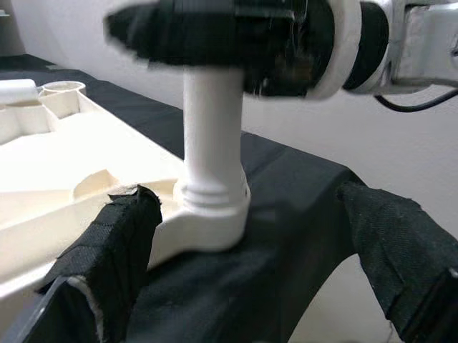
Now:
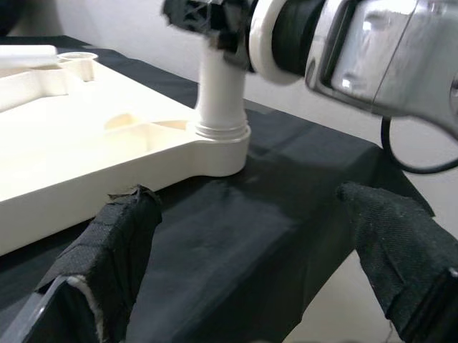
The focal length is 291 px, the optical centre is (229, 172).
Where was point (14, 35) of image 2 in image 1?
out of view
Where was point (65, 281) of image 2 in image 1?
on the gripper
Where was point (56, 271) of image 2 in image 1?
on the gripper
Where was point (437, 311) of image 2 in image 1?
on the gripper
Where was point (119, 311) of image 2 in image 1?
on the gripper
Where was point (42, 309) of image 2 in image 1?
on the gripper
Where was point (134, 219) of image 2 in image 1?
on the gripper
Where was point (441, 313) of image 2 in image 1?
on the gripper
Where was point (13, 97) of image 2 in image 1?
out of view
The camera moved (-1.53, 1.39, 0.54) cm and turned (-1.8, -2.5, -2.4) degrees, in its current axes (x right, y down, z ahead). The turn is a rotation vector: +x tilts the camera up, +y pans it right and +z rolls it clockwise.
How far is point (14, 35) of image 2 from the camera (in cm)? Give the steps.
Match in image 1: out of view, so can't triangulate
Depth ≈ 84.5 cm
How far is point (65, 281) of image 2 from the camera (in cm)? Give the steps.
Match in image 1: it moves with the camera, so can't triangulate
Depth ≈ 5.8 cm
